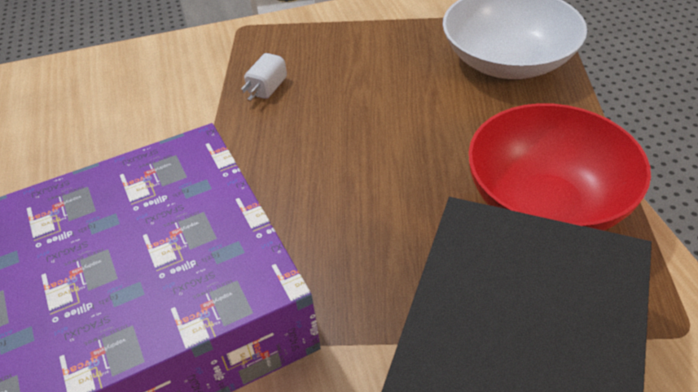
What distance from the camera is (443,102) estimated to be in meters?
0.712

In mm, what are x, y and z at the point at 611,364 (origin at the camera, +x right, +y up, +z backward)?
(169, -109, -407)

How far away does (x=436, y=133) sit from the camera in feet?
2.220

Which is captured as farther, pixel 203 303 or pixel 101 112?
pixel 101 112

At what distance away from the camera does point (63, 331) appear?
0.439 metres

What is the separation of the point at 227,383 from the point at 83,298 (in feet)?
0.399

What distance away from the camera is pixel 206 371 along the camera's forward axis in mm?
451

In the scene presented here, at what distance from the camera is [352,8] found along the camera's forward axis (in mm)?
859

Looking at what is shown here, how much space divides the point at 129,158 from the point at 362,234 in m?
0.219

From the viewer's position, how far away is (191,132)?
0.577 metres

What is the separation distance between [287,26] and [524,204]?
1.363ft

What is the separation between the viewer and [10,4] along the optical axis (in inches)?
85.55

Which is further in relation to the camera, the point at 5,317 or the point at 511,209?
the point at 511,209

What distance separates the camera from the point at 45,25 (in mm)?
2067

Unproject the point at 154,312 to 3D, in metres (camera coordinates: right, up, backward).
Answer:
(-0.137, -0.082, -0.446)

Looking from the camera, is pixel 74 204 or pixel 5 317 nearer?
pixel 5 317

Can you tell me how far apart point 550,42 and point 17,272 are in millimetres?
618

